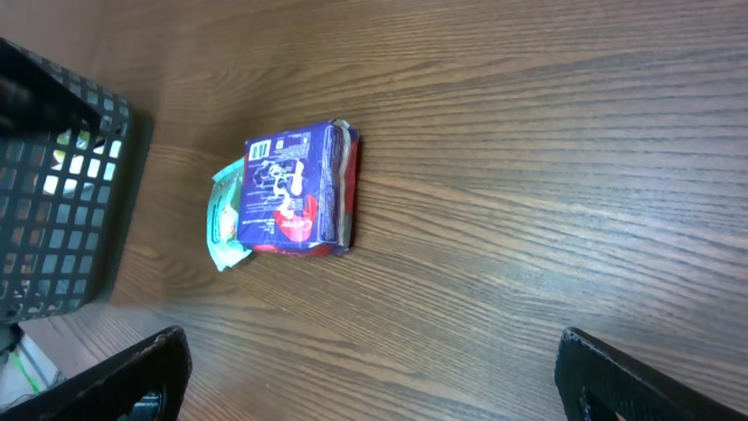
the teal packet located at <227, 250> sideways distance from gripper: Left 173 mm.
the teal packet distance along gripper axis: 316 mm.
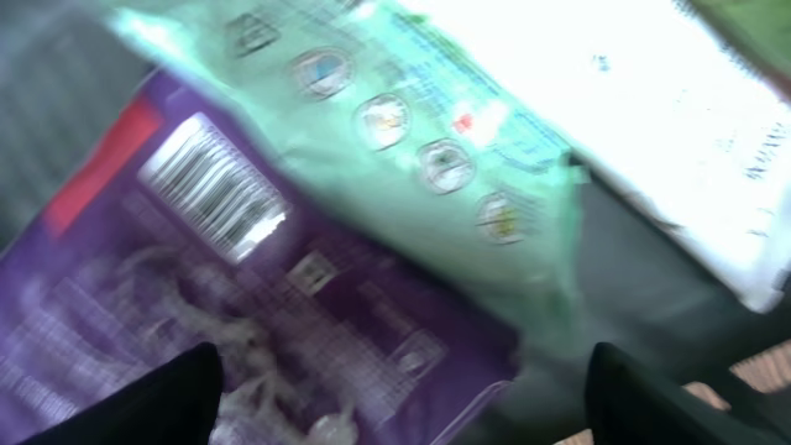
the white barcode label located at <199, 173> sideways distance from gripper: Left 53 mm.
the purple pack distance along gripper axis: 27 mm.
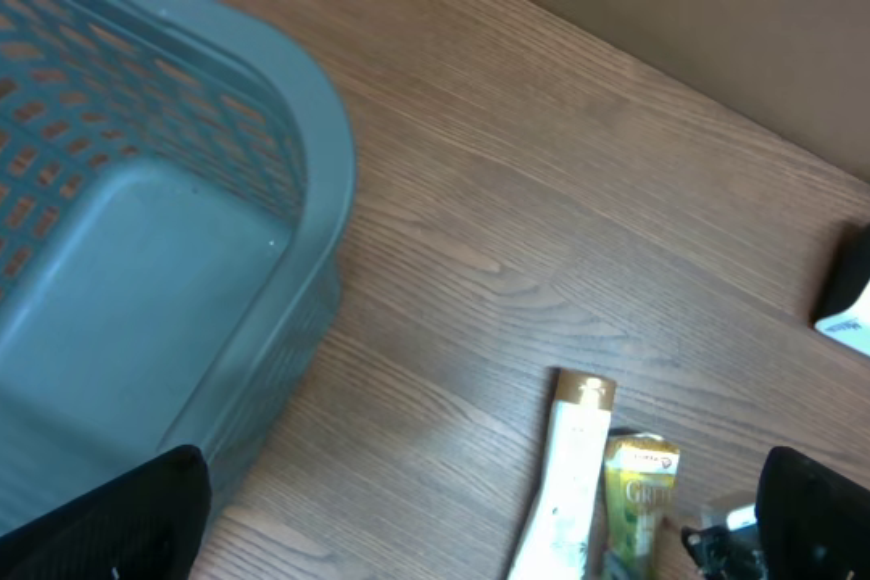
the pale green packet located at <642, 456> sideways distance from gripper: Right 135 mm.
the pale green packet distance along gripper axis: 251 mm.
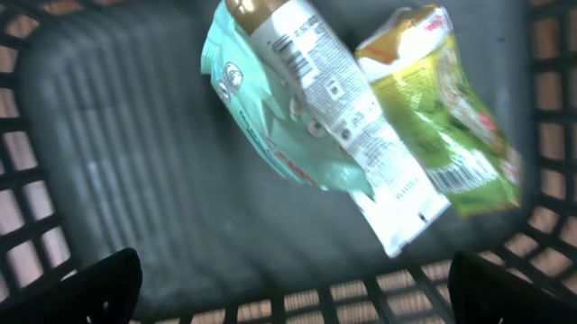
the mint-green pack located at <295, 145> sideways distance from gripper: Right 4 mm.
the mint-green pack distance along gripper axis: 82 mm.
